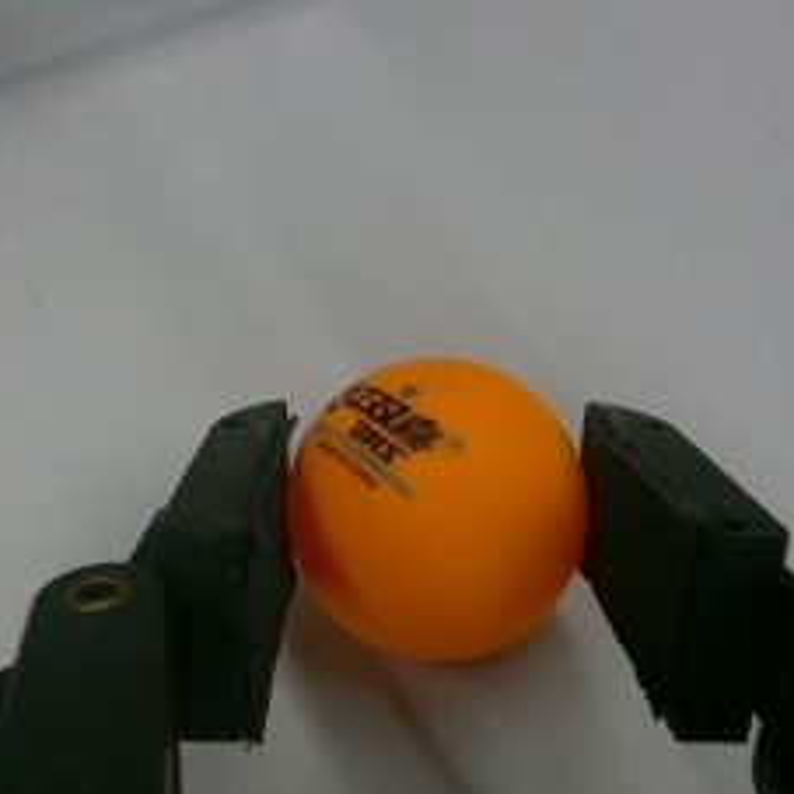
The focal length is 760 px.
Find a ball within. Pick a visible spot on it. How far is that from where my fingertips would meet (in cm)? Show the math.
Where the fingertips would meet: pixel (433, 463), depth ≈ 11.2 cm
Ball within: pixel (438, 480), depth ≈ 7.1 cm
Ahead = object depth - fingertip depth = 7.1 - 11.2 = -4.1 cm
Right of the fingertips ≈ -0.3 cm
Down from the fingertips ≈ -0.1 cm
Distance = √(ahead² + right² + down²) = √((-4.1)² + (-0.3)² + (-0.1)²) = 4.1 cm
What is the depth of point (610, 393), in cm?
13.5
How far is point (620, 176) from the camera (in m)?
0.158
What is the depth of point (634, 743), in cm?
10.9
